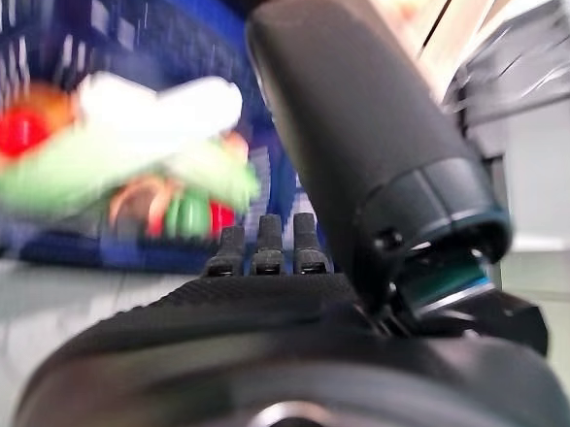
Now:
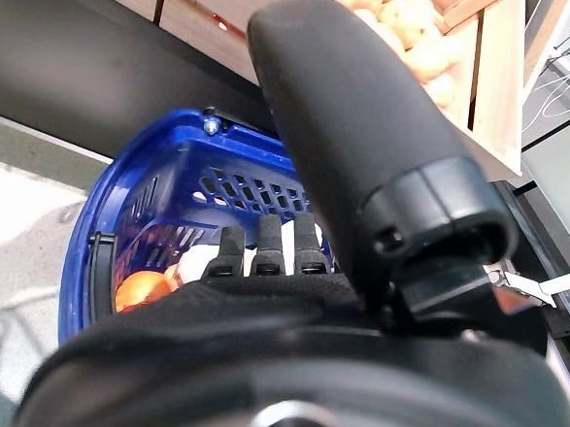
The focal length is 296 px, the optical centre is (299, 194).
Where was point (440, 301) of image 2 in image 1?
on the gripper
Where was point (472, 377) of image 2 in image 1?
on the gripper
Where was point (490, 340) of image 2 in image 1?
on the gripper
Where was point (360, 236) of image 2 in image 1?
on the gripper
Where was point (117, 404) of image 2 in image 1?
on the gripper
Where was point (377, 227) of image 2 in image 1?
on the gripper
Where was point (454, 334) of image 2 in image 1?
on the gripper
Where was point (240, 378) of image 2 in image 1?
on the gripper
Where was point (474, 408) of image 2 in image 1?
on the gripper
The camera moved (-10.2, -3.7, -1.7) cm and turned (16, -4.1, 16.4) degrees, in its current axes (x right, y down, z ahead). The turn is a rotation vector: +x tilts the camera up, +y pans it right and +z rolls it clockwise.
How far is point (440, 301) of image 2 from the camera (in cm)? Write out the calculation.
Match in image 1: it moves with the camera, so can't triangulate
Depth ≈ 5.1 cm
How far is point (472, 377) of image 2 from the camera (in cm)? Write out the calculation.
Match in image 1: it moves with the camera, so can't triangulate
Depth ≈ 4.7 cm
